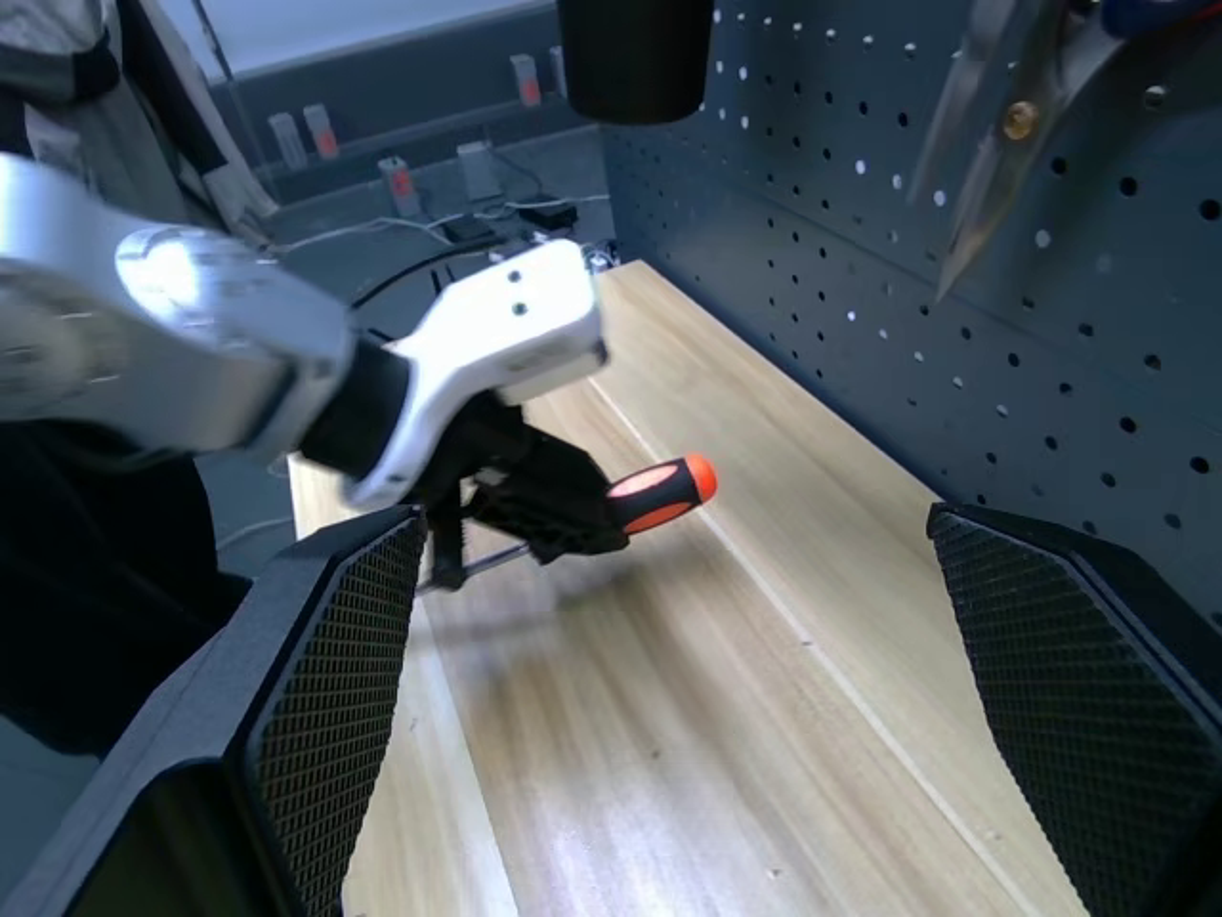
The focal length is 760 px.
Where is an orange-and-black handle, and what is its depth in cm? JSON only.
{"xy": [663, 491], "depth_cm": 33.5}
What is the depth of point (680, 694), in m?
0.315
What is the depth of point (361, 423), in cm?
25.1
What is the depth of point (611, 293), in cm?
58.8
